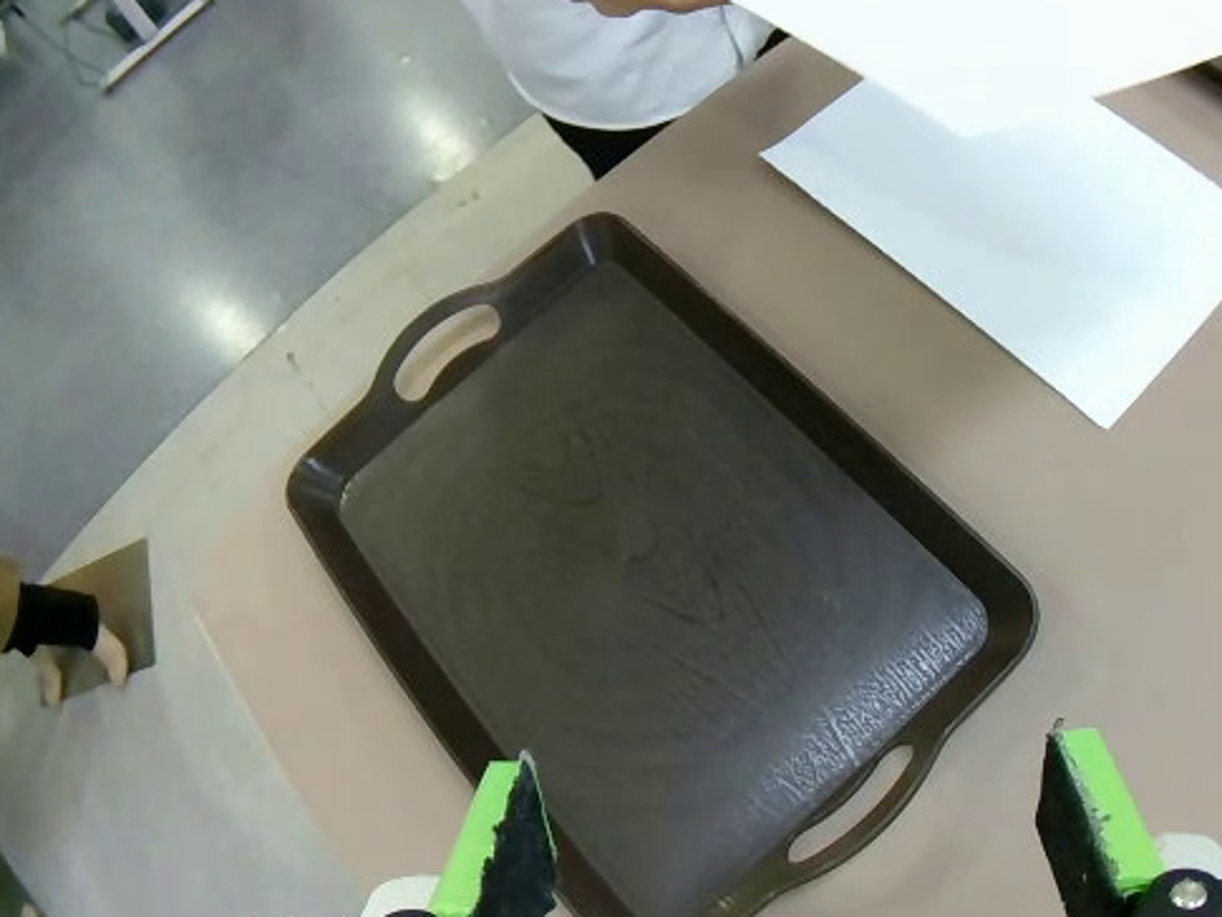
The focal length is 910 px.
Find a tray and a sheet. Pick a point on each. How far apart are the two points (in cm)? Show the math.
Tray: at (628, 558), depth ≈ 52.0 cm
Sheet: at (1059, 230), depth ≈ 56.3 cm
Offset across the image ≈ 34.6 cm
Depth offset = 56.3 - 52.0 = 4.3 cm
Distance = √(offset across the image² + depth offset²) = √(34.6² + 4.3²) = 34.9 cm
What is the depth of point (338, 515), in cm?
55.7
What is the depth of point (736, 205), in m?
0.603
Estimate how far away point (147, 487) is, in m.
1.653
